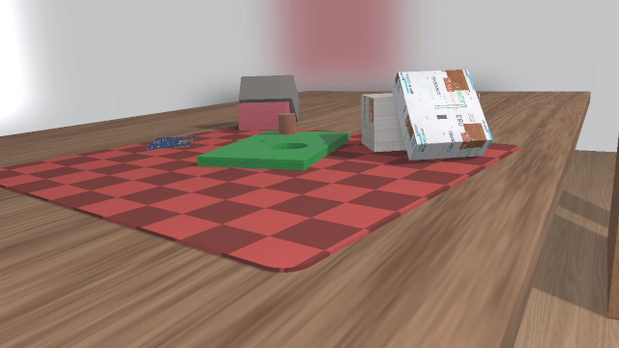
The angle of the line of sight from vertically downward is 77 deg.
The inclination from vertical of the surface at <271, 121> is 0 deg.
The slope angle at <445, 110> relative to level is 47 deg.
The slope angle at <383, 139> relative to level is 90 deg.
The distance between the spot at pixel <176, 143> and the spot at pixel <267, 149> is 0.173 m.
